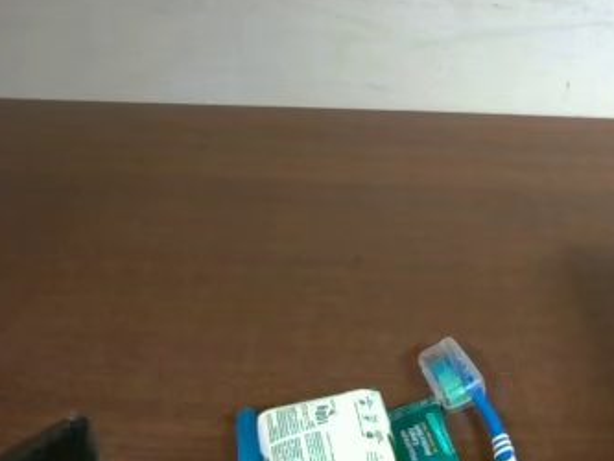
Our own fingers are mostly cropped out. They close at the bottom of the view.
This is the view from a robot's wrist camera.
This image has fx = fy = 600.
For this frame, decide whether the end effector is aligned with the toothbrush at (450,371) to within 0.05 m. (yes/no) No
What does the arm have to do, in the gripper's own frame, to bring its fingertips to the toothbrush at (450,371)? Right 0.028 m, down 0.125 m, forward 0.173 m
